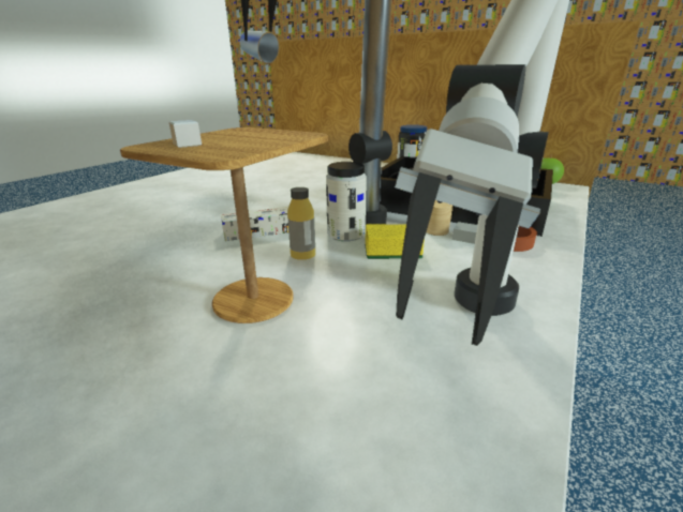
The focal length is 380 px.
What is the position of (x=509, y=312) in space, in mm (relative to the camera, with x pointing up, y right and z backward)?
(-75, 225, -505)

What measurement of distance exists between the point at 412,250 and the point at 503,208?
0.08 metres

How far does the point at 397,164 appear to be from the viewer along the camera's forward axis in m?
1.00

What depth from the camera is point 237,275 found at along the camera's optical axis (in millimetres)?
601

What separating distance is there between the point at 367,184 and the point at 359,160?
52mm

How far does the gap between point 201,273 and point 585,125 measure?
1086 millimetres

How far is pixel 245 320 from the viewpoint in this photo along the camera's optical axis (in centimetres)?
48.2

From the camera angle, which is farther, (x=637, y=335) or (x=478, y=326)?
(x=637, y=335)

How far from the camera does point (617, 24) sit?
3.095 ft

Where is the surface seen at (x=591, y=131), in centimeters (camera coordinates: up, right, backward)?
(34.9, 69.7, -105.3)

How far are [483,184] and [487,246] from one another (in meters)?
0.05

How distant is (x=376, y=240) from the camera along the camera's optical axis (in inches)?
24.96

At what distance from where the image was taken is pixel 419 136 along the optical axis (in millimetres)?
1136

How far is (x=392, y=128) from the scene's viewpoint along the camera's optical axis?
1347mm

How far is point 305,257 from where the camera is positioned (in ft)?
2.13

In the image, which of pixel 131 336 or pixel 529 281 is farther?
pixel 529 281

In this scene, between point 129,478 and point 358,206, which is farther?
point 358,206
